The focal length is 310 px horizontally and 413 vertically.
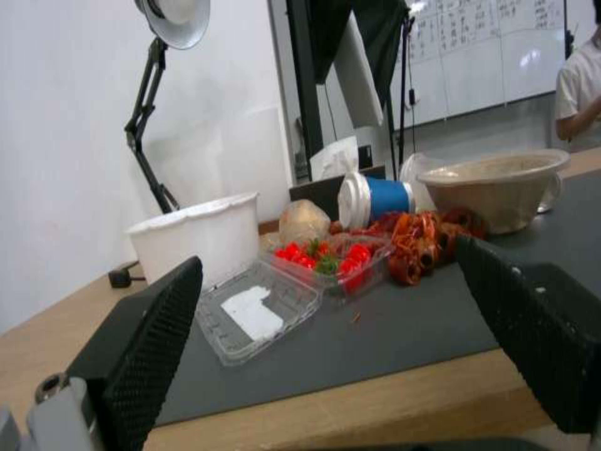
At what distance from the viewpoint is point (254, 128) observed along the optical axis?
0.753m

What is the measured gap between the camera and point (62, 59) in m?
0.773

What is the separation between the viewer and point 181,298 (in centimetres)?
10.0

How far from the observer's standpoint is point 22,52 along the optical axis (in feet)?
2.520

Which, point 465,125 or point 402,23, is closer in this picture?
point 402,23

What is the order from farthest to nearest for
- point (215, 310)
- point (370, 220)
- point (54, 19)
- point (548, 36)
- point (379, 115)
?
point (548, 36) > point (379, 115) > point (54, 19) > point (370, 220) > point (215, 310)

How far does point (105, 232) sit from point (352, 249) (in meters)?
0.766

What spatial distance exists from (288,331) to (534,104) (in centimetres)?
347.1

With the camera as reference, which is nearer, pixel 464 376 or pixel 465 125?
pixel 464 376

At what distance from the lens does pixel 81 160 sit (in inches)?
31.79

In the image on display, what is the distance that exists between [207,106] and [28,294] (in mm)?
659

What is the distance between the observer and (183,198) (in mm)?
825

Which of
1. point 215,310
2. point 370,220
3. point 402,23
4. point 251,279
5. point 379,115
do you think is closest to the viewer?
point 215,310

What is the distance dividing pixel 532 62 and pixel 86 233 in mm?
3150

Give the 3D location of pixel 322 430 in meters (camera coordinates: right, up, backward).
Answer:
(0.012, -0.090, -0.183)

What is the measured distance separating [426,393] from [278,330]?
0.436ft

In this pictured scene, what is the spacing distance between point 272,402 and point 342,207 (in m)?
0.363

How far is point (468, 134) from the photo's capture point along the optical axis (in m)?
2.891

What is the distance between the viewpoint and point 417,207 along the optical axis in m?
0.566

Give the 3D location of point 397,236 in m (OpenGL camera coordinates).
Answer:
(0.115, -0.005, -0.372)

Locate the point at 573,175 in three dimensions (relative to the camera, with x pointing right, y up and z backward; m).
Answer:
(0.530, 0.082, -0.597)

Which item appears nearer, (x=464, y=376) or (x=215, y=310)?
(x=464, y=376)

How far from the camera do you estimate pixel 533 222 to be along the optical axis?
1.349ft
